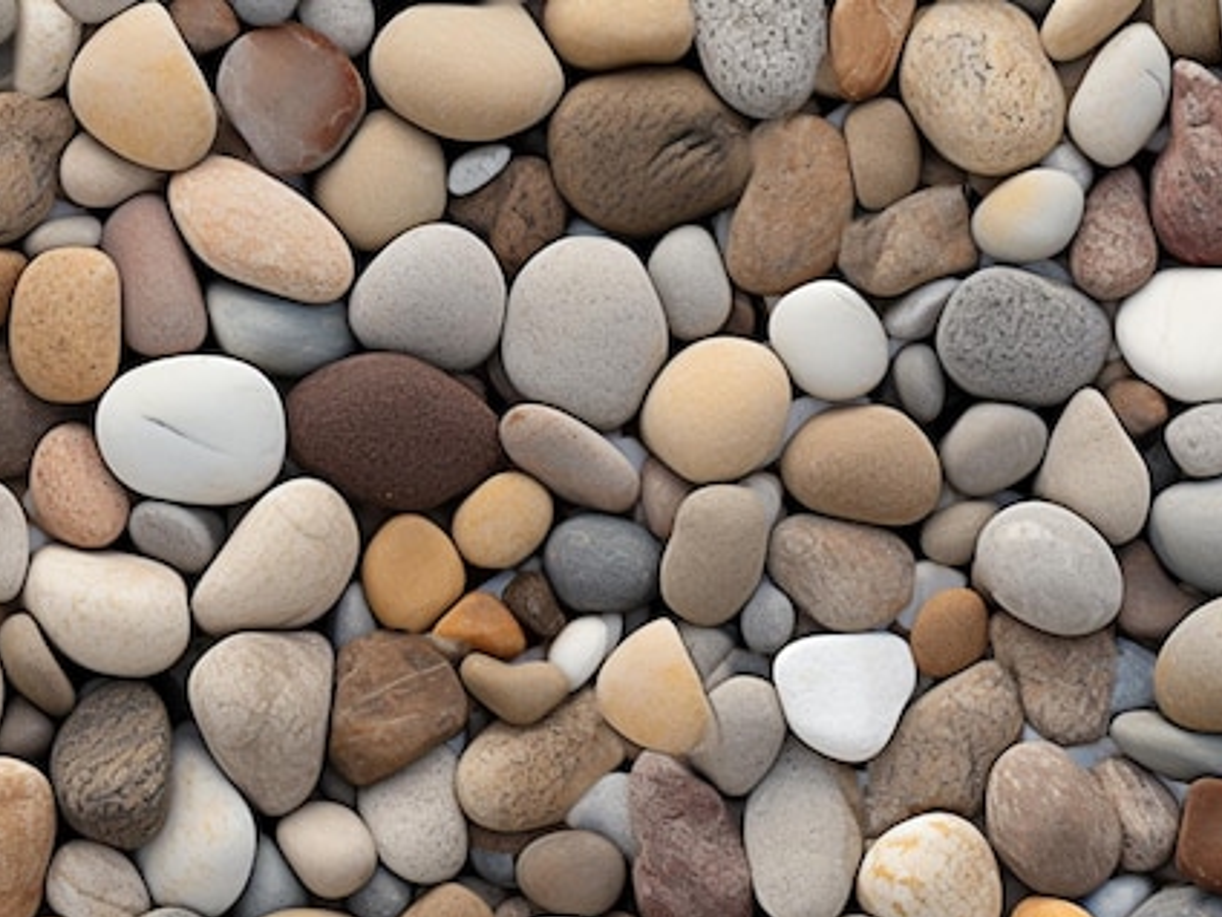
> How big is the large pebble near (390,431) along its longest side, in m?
It measures roughly 0.053m.
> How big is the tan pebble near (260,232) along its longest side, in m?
It measures roughly 0.051m.
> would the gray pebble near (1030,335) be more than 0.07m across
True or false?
False
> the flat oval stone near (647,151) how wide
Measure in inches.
roughly 2.0in
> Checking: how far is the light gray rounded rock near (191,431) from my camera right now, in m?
About 0.758m from the camera.
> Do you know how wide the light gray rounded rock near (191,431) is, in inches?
I'd estimate 1.8in.
